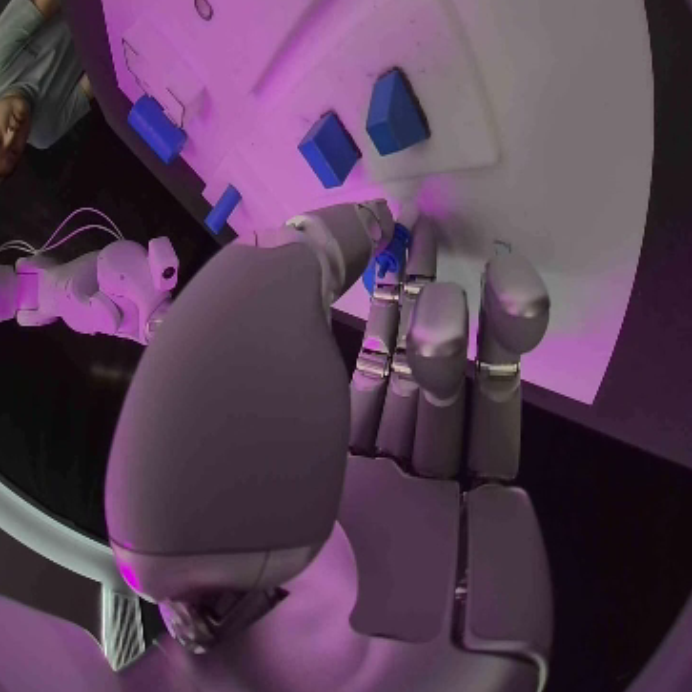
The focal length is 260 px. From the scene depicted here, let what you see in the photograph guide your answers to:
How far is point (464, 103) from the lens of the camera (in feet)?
0.202

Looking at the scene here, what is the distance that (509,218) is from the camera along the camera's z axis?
9.2 centimetres

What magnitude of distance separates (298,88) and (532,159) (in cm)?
9.7

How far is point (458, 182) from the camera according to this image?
0.313ft

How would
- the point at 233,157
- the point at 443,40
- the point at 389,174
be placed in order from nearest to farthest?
1. the point at 443,40
2. the point at 389,174
3. the point at 233,157

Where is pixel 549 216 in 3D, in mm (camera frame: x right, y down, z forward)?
(80, -37, 78)

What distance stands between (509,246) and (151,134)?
0.966ft

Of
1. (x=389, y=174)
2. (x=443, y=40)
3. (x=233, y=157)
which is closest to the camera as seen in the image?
(x=443, y=40)

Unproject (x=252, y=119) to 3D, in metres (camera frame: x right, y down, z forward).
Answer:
(-0.058, -0.114, 0.130)

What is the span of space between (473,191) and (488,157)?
23 mm

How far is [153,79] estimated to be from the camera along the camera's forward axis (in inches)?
4.27

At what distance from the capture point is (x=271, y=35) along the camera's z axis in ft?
0.225

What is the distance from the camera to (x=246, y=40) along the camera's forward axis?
7.5 cm

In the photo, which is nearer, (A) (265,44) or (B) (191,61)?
(A) (265,44)

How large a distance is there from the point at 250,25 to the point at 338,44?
41mm

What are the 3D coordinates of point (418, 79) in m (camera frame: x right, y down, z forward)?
(0.025, -0.066, 0.063)

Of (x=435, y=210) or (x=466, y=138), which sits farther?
(x=435, y=210)

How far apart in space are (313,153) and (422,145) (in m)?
0.043

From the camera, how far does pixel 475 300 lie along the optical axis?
151mm

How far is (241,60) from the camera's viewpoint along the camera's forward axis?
85 millimetres

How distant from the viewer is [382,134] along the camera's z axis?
0.224 ft

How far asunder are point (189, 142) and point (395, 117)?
251 mm

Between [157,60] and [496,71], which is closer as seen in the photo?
[496,71]
